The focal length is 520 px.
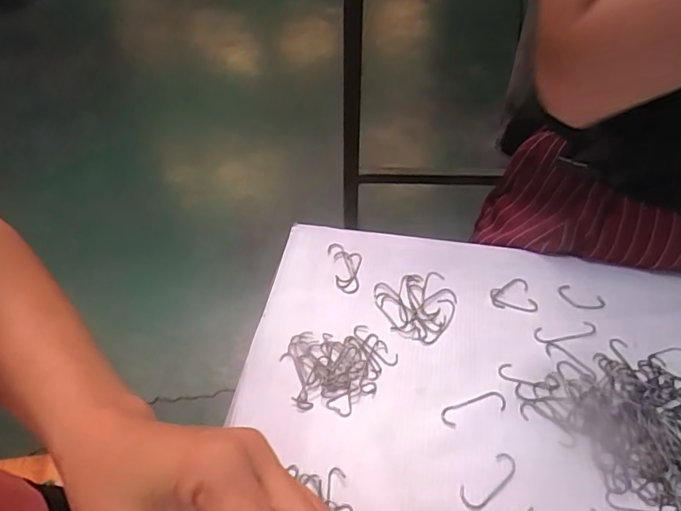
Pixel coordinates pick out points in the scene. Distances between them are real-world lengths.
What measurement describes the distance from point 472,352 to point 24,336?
292mm

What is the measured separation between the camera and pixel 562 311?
414 millimetres

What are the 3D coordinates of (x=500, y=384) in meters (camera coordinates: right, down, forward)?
(0.115, 0.093, 0.371)

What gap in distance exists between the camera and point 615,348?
0.392 metres

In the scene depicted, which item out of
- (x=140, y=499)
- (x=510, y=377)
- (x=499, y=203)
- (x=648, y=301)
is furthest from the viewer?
(x=499, y=203)

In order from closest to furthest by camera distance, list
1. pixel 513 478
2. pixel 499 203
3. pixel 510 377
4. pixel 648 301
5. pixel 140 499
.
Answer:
pixel 140 499, pixel 513 478, pixel 510 377, pixel 648 301, pixel 499 203

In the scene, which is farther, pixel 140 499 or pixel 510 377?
pixel 510 377

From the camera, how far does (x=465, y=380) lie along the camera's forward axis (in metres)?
0.373

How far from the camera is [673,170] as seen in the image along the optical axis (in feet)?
1.217

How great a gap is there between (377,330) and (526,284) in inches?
5.25

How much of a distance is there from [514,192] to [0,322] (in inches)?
16.04

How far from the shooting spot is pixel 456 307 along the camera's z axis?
41.8 cm

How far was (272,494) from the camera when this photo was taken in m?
0.195

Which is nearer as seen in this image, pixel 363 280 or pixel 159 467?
pixel 159 467

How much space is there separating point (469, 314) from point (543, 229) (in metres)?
0.106

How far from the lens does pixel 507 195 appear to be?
483 mm

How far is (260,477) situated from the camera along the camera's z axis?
196 mm

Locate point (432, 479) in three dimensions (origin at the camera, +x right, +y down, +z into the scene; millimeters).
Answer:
(58, 141, 326)

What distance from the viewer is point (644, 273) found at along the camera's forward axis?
16.83 inches

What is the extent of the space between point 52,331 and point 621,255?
1.361 ft

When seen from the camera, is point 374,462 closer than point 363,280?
Yes

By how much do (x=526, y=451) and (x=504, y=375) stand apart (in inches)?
2.14

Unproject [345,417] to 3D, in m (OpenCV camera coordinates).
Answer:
(0.003, 0.111, 0.353)
